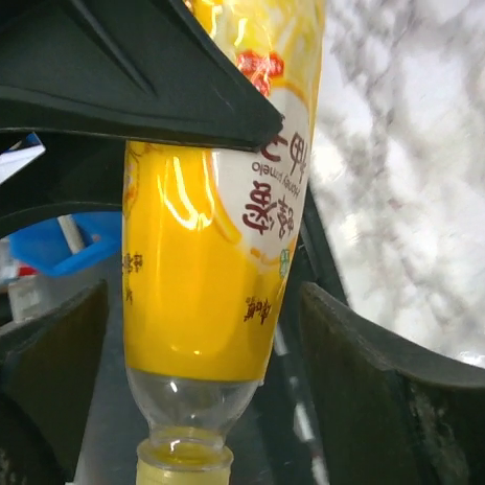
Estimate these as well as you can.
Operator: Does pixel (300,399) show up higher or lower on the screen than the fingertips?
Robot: lower
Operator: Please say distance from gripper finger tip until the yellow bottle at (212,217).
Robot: approx. 4.0 centimeters
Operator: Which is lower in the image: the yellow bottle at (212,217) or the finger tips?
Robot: the finger tips
